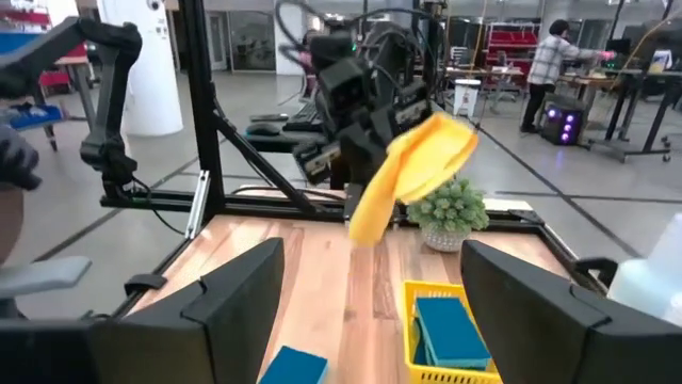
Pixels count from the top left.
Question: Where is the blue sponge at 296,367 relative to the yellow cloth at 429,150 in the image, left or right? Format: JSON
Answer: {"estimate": "left"}

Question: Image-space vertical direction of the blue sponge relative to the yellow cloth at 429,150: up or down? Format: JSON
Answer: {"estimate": "down"}

